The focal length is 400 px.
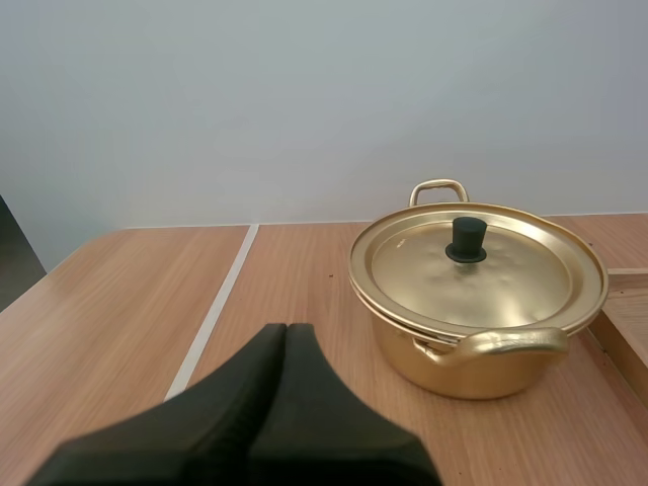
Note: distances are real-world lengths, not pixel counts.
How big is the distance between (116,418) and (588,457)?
297mm

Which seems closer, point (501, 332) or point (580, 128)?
point (501, 332)

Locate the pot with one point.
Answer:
(476, 328)

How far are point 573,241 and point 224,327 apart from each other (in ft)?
0.937

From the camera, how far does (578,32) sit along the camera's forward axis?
37.7 cm

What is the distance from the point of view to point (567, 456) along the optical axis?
8.84 inches

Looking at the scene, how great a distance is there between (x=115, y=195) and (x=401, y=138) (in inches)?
14.52

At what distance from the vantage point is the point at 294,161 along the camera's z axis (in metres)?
0.466

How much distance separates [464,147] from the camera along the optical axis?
17.43 inches

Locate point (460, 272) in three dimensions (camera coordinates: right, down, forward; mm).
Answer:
(85, 20, 259)

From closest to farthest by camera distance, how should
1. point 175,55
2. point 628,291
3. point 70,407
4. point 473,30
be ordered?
point 70,407
point 628,291
point 473,30
point 175,55

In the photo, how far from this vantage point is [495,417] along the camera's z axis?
249 mm

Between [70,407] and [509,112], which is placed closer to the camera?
[70,407]

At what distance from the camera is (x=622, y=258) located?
1.274 feet

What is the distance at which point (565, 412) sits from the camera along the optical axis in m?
0.249

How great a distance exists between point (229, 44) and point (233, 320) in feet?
0.918

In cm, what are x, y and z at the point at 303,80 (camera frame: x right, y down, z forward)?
(-3.0, -17.2, 41.8)

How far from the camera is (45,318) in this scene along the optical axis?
1.216 ft
